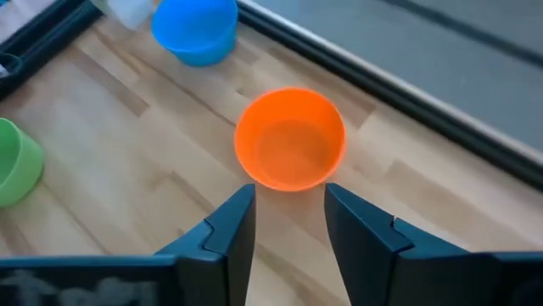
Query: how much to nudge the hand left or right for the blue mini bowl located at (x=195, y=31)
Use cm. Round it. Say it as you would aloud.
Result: Left: thirteen centimetres.
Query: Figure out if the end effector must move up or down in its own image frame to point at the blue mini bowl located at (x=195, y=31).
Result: Up.
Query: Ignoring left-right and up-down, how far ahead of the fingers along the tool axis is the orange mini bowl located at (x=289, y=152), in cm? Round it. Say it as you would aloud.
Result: Twenty-two centimetres.
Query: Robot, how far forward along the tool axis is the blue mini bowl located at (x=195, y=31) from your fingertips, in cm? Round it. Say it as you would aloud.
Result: Thirty-six centimetres.
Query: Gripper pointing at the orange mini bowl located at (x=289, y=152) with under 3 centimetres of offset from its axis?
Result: No.
